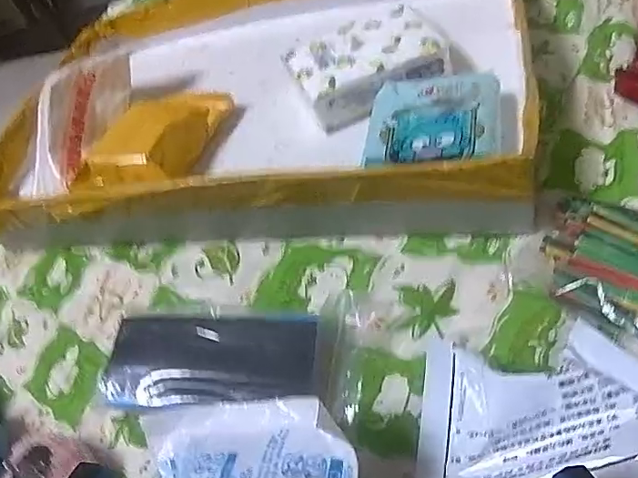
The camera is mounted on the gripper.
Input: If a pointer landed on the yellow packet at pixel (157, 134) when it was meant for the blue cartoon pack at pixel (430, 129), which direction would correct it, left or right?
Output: right
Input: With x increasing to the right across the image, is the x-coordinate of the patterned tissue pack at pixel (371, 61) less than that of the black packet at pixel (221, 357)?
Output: no
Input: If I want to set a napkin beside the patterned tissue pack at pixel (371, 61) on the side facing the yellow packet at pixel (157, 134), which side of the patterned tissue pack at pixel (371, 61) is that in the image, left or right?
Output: left
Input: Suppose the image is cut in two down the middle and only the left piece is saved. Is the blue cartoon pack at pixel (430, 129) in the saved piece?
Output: no
